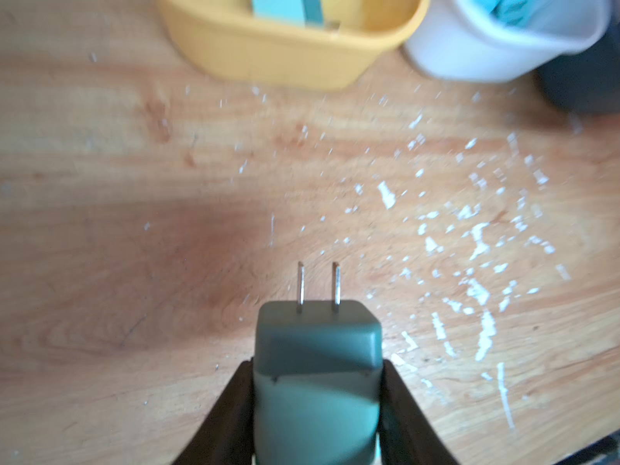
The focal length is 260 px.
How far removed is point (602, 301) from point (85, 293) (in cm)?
43.9

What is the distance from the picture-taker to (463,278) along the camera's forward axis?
0.217 metres

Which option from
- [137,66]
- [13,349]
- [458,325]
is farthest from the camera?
[458,325]

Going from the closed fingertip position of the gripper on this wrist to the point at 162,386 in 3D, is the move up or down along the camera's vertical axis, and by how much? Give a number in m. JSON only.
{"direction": "down", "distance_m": 0.034}

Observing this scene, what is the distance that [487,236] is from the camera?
0.229 metres

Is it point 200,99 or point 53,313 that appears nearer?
point 53,313

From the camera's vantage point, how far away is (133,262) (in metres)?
0.152

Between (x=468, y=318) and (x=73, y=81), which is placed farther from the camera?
(x=468, y=318)

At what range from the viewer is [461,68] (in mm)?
205

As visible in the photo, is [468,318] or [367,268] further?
[468,318]

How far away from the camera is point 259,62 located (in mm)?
148

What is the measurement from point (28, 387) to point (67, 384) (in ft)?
0.053

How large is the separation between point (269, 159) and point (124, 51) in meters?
0.107

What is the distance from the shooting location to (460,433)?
204 millimetres

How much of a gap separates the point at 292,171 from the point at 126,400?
0.521ft

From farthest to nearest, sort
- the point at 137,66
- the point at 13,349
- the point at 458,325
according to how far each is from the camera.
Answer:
the point at 458,325 > the point at 137,66 > the point at 13,349

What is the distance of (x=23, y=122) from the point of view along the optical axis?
0.143 metres

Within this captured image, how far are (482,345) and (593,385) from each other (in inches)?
5.55

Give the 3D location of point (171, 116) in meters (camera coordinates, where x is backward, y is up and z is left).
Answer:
(-0.164, 0.070, 0.088)

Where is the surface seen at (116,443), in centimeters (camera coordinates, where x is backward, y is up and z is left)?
(-14.3, -10.5, 10.3)

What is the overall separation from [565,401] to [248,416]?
1.017 feet

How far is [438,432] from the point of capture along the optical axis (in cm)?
19.9

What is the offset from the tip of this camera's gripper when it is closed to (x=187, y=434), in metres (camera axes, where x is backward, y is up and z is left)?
(-0.056, -0.060, 0.071)

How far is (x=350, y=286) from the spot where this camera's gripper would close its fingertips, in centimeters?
9.6

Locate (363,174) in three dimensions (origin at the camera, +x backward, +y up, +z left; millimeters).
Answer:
(-199, 42, -42)

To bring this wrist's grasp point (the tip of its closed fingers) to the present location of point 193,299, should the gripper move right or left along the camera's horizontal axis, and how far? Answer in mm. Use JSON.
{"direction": "left", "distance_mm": 72}

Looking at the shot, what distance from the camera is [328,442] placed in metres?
0.078
